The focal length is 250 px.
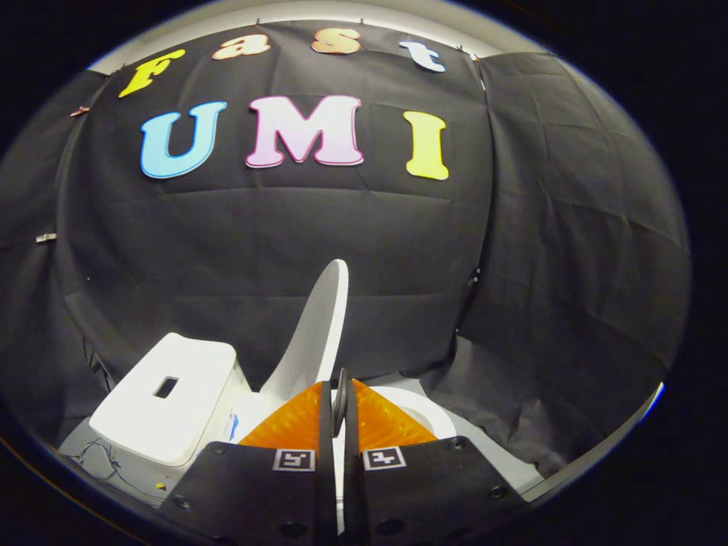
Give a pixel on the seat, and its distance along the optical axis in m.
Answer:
(431, 412), 0.451 m

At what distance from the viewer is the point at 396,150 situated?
69.8cm

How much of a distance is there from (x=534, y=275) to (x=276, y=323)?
913 mm

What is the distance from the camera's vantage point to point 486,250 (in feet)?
3.002

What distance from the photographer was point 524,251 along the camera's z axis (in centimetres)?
76.6

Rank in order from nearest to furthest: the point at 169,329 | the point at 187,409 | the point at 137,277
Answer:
the point at 187,409, the point at 137,277, the point at 169,329

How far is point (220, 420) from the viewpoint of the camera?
29.1 centimetres

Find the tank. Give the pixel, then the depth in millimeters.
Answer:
(166,398), 248 millimeters

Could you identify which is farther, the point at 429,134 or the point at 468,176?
the point at 468,176

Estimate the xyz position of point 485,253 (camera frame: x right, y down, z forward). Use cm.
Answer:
(49.5, -9.3, 92.2)

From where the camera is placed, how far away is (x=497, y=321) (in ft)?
2.895

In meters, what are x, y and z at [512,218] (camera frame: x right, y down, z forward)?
(0.560, -0.238, 0.792)

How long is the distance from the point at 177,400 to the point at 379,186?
783mm

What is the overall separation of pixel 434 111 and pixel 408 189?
1.264 ft

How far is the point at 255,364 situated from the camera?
0.786 metres

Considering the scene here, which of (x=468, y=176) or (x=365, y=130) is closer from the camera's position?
(x=365, y=130)

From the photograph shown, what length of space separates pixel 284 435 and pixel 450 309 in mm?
953

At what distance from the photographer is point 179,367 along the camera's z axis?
1.077 feet

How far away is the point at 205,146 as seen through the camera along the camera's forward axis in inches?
21.60
